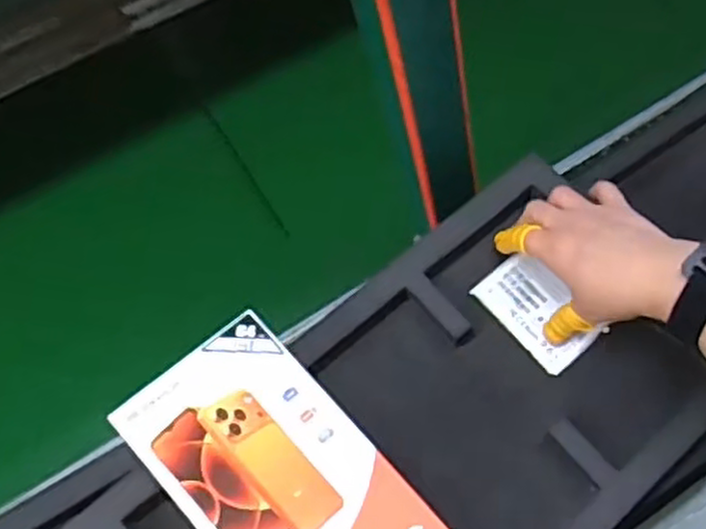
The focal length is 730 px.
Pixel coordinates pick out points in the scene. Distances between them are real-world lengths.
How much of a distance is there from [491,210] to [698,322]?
18.1 cm

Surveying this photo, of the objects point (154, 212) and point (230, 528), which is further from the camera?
point (154, 212)

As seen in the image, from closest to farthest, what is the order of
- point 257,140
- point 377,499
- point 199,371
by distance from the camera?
point 377,499, point 199,371, point 257,140

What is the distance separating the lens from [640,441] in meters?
0.418

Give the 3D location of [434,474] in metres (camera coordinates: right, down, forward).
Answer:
(0.054, 0.140, 0.477)

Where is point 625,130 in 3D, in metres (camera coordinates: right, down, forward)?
(0.271, -0.135, 0.698)

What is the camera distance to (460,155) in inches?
20.13

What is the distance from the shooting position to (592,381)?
0.456 metres

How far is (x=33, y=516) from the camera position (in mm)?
509

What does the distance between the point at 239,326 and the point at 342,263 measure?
0.308 meters

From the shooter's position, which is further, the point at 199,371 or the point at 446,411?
the point at 446,411

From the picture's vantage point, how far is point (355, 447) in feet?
1.290

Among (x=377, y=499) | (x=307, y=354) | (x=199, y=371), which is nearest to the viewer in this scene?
(x=377, y=499)

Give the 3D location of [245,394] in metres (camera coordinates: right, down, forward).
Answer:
(-0.054, 0.071, 0.416)

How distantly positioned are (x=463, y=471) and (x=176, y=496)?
6.87 inches

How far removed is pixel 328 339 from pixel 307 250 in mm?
273

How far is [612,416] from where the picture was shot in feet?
1.434

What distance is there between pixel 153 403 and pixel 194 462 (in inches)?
1.60

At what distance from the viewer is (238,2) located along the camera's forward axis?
55.41 inches

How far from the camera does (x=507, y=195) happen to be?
0.500m

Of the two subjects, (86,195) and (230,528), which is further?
(86,195)

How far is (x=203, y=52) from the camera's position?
1409 mm

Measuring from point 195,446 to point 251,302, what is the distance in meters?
0.371
